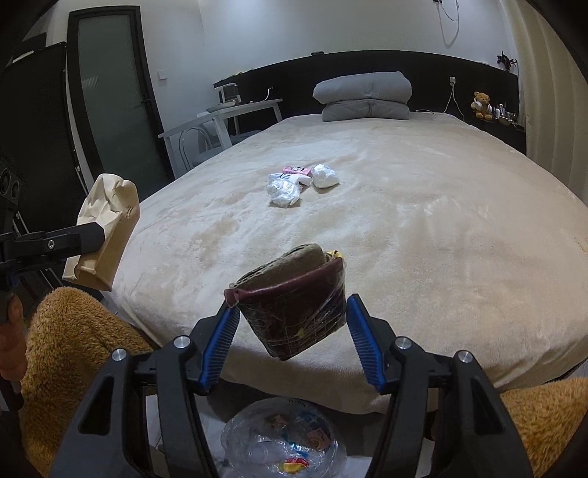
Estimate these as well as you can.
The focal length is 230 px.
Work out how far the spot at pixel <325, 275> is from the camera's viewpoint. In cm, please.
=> 9.7 centimeters
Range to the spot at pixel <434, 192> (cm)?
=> 33.5 centimeters
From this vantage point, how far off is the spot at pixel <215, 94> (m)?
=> 1.902 meters
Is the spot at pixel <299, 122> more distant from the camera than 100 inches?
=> No
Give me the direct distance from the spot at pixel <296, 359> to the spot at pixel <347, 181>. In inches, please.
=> 13.4 inches
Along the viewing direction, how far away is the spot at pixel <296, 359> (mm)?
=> 212 millimeters
